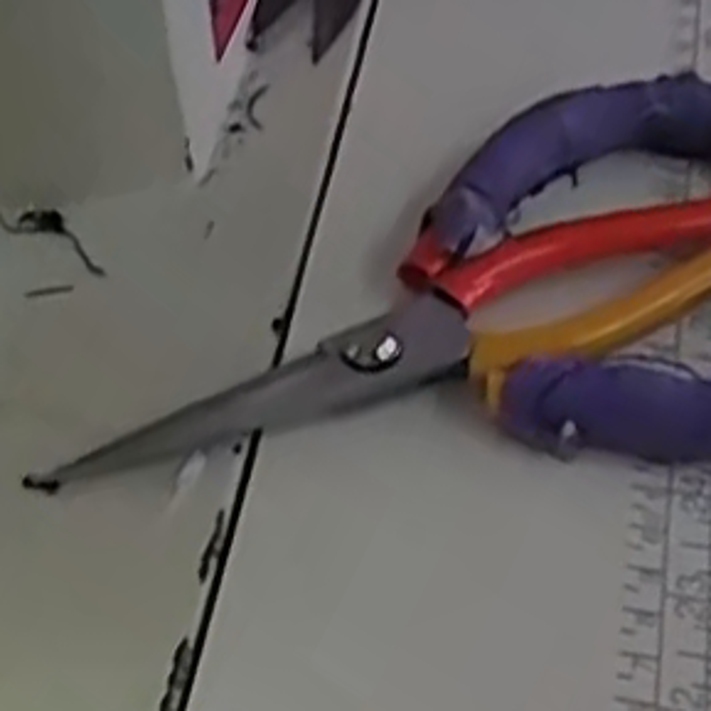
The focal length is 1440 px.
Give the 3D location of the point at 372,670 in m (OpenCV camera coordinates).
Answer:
(0.003, 0.060, 0.273)

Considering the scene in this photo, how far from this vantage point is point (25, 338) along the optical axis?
1.064 ft

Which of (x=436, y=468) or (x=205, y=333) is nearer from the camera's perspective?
(x=436, y=468)

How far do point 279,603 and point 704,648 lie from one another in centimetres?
8.3

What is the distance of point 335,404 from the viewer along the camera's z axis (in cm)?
30.7

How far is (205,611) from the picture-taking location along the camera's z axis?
281mm

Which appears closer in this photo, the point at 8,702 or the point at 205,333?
the point at 8,702

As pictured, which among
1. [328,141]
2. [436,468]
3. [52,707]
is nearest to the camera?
[52,707]

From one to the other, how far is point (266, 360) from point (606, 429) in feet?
0.251

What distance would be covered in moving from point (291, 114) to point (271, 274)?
0.178 feet

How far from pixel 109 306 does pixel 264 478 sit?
2.44 inches

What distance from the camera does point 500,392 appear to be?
306mm

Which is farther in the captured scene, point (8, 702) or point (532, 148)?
point (532, 148)

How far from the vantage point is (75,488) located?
0.976 feet

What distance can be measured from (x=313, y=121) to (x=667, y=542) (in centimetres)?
14.6

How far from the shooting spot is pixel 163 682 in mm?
270

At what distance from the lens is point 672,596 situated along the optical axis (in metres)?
0.285

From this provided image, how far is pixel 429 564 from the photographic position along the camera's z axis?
0.932ft

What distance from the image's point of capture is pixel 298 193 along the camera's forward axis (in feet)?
1.169

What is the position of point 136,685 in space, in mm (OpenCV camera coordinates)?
(-42, 63, 270)

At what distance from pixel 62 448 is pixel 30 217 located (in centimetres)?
7.1

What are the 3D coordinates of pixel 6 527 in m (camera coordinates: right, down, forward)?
(-0.071, 0.035, 0.290)

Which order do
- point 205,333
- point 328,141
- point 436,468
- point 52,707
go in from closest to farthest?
1. point 52,707
2. point 436,468
3. point 205,333
4. point 328,141
